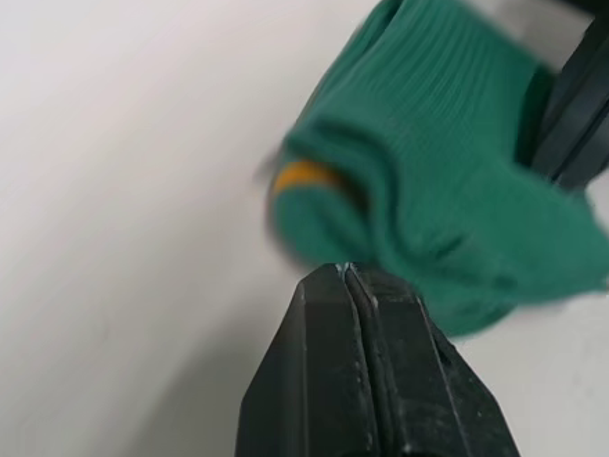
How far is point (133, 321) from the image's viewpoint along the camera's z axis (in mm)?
144

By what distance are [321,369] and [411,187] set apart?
0.303 ft

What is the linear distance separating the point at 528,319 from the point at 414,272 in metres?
0.046

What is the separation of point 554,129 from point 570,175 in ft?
0.048

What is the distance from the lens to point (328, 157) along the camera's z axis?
151 millimetres

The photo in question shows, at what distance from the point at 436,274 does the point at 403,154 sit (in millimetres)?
34

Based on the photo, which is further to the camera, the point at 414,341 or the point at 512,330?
the point at 512,330

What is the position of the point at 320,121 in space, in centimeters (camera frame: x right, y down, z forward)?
(0.4, -3.0, 15.2)

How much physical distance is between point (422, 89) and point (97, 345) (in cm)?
11.7

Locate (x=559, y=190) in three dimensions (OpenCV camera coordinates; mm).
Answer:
(77, -11, 164)

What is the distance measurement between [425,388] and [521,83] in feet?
0.473

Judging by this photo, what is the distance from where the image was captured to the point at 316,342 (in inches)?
2.62

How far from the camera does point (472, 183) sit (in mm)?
153

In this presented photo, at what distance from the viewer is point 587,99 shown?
0.527ft

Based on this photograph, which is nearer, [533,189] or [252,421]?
[252,421]

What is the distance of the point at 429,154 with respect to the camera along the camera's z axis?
0.504ft

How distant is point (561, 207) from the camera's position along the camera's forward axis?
0.154 meters

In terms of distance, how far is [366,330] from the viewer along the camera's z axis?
0.070m

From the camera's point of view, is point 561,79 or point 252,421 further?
point 561,79

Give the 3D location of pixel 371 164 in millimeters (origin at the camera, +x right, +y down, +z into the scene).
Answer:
(18, -18, 150)

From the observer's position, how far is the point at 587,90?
160 mm
